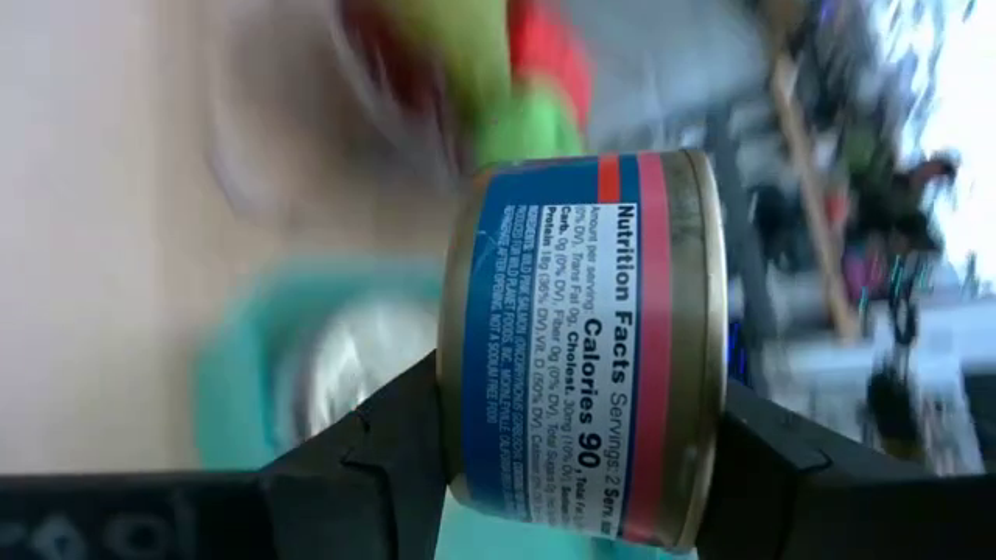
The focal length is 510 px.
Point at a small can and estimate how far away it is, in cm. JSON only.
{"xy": [582, 319], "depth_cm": 7.6}
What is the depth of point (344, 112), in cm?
26.4
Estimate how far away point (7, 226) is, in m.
0.153
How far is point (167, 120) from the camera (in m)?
0.195
